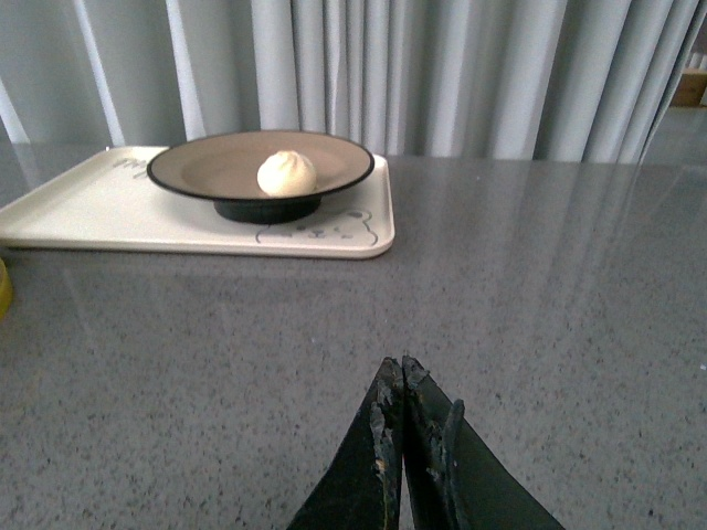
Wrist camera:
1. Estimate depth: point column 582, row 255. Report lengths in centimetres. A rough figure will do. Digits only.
40
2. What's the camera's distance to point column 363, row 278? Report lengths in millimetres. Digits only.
361
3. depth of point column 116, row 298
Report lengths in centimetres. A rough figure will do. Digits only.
33
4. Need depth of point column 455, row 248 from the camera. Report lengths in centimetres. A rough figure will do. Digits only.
41
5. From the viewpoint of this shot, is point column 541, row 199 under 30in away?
Yes.
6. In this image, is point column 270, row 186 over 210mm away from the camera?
Yes.
